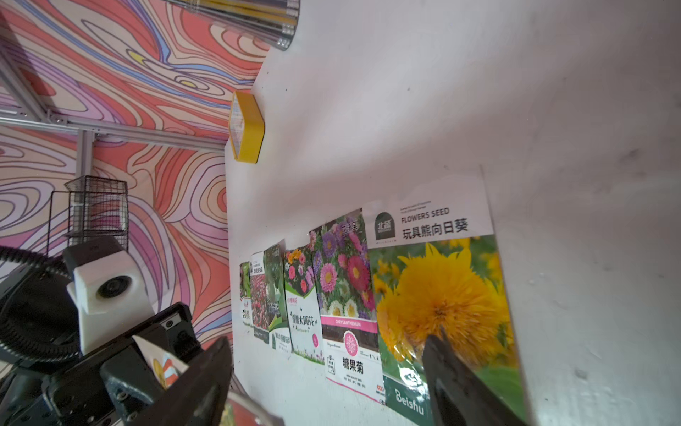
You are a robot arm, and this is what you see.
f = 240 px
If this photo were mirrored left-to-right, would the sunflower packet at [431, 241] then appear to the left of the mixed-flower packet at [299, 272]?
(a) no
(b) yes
b
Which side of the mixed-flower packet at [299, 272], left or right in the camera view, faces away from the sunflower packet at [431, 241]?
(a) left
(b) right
a
